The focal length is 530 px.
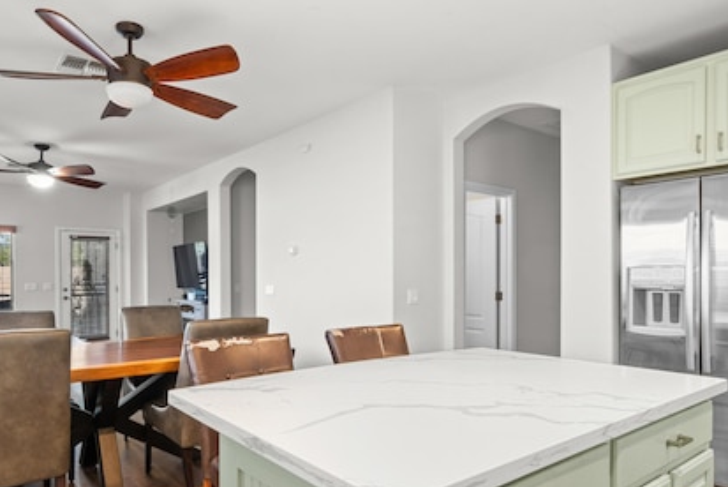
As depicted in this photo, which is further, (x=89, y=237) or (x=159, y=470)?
(x=89, y=237)

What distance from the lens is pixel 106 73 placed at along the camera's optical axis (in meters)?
2.62

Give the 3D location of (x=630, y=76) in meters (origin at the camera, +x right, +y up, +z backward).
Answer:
(1.59, 1.00, -3.54)

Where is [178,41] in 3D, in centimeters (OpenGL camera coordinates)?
(-105, 114, -293)

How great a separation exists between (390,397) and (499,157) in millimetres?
3800

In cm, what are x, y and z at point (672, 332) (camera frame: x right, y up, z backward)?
(162, -49, -305)

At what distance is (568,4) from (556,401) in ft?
7.04

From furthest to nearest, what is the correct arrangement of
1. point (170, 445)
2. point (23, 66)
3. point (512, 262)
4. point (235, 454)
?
point (512, 262) > point (23, 66) > point (170, 445) > point (235, 454)

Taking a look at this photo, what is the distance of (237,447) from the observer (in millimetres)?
1215

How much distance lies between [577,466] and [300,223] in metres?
3.65

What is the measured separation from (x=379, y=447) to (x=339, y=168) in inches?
133

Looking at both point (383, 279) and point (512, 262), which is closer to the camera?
point (383, 279)

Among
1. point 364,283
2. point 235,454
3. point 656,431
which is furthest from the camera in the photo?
point 364,283

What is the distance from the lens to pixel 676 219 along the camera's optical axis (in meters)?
3.07

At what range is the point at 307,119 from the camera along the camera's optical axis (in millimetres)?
4522

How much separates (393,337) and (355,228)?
5.57 ft

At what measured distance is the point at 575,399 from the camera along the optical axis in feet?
4.93

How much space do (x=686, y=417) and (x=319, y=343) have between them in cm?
302

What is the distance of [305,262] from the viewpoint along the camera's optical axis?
4567 mm

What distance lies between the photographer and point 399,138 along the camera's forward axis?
151 inches

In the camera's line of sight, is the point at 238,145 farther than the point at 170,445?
Yes

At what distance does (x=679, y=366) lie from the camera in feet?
9.91

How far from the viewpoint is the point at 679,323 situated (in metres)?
3.03
